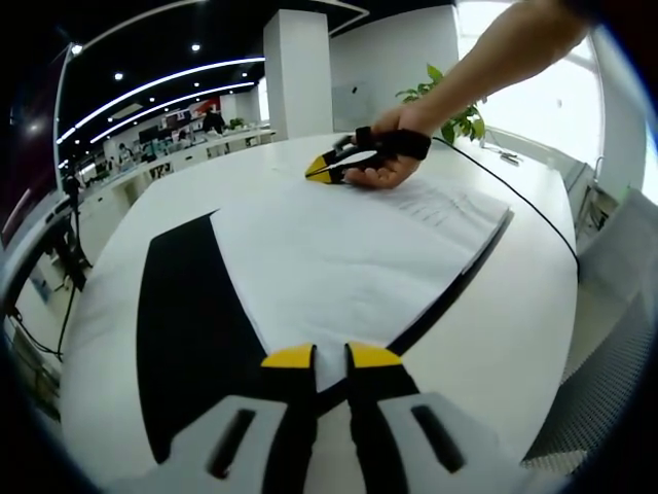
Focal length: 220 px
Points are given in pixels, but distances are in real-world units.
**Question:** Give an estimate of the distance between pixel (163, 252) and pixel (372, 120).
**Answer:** 3.356 metres

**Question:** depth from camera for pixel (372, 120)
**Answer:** 2.846 metres

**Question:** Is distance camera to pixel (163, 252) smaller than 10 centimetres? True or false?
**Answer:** false

